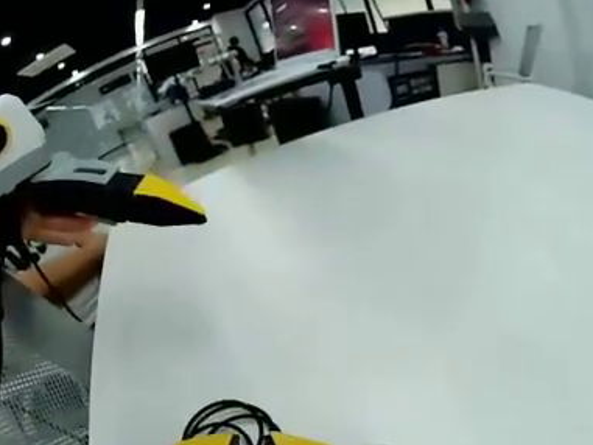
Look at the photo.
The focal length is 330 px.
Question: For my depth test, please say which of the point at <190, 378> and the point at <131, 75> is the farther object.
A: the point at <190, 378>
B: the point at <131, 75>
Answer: B

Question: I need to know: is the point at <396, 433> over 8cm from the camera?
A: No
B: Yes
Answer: B

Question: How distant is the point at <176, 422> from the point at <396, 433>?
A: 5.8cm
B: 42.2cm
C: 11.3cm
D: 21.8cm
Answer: C

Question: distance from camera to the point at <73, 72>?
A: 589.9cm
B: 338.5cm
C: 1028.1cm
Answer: B

